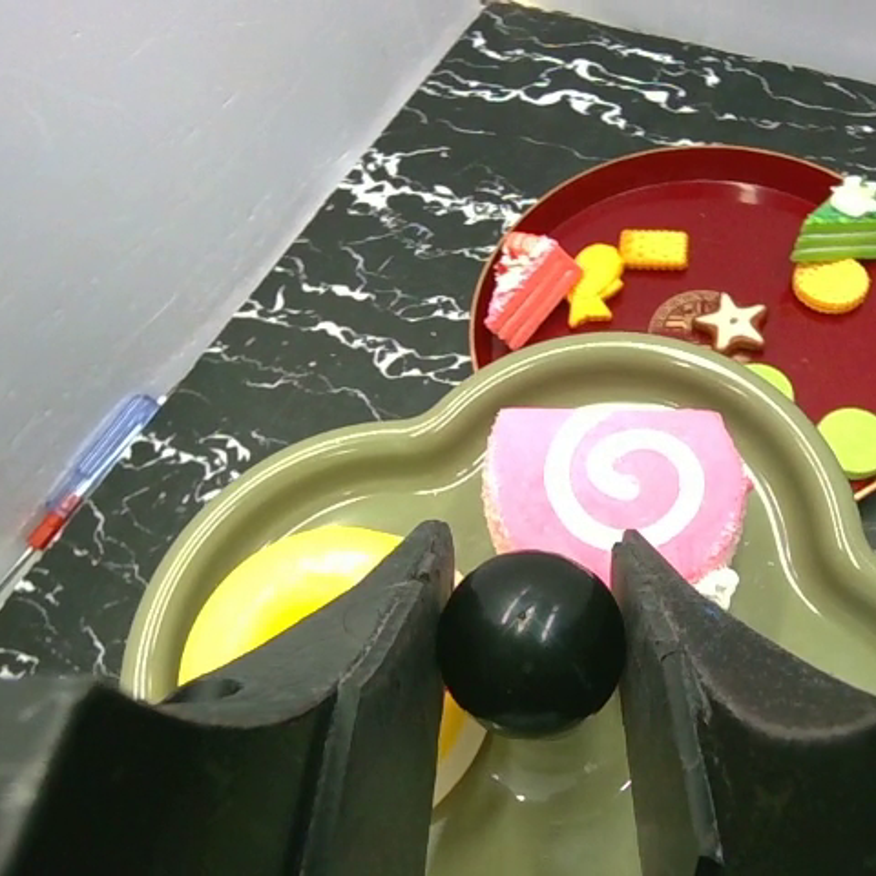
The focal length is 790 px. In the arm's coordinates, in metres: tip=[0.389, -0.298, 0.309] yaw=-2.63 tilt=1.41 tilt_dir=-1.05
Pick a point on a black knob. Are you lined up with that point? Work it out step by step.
Black knob: at (528, 646)
Spot straight below the gripper: (590, 768)
Error right in the image ~ 0.002 m
Error up in the image ~ -0.027 m, ignoring height (the point only appears above the landing spot because of the viewpoint)
Image right, in the arm's axes = (cos(yaw), sin(yaw)) = (cos(-2.63), sin(-2.63)) = (-0.872, -0.490)
Image up, in the arm's axes = (-sin(yaw), cos(yaw)) = (0.490, -0.872)
Move = error right * image right + error up * image up = 0.002 * (-0.872, -0.490) + (-0.027) * (0.490, -0.872) = (-0.015, 0.023) m
Target = tip + move = (0.389, -0.298) + (-0.015, 0.023) = (0.374, -0.275) m
Length of the move = sqrt((-0.015)**2 + 0.023**2) = 0.027 m
Lined up (within 0.02 m)? 0.027 >= 0.02, so no
